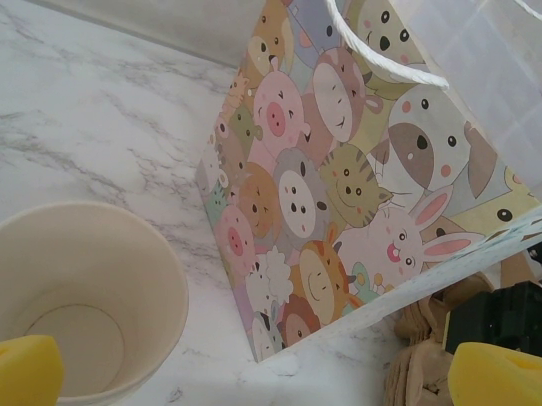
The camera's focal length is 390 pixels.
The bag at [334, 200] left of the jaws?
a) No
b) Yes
a
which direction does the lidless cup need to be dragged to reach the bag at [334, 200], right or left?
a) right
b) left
a
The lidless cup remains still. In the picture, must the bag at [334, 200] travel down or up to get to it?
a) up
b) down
b
